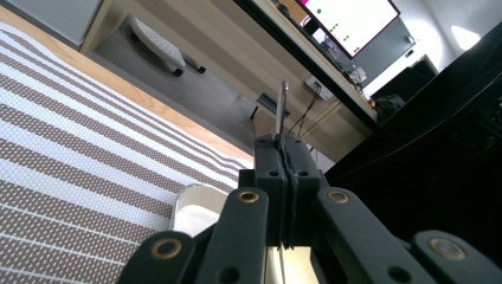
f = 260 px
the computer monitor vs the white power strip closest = The white power strip.
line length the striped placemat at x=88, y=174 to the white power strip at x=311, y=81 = 50 inches.
